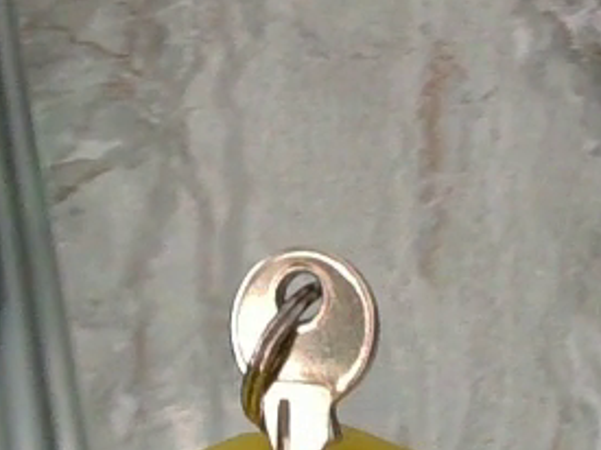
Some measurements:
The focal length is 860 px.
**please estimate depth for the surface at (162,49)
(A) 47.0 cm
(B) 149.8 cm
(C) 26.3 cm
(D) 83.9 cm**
(A)

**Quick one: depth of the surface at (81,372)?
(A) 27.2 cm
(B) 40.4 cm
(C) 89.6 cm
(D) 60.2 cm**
(B)

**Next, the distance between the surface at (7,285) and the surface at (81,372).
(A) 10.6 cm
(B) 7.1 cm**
(B)

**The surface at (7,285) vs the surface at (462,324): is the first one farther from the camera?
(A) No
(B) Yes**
(B)

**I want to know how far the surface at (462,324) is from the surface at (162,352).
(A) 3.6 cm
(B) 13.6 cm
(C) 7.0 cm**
(B)

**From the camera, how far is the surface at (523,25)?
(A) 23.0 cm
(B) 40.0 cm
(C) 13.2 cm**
(B)

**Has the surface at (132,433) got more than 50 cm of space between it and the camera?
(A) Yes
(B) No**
(B)

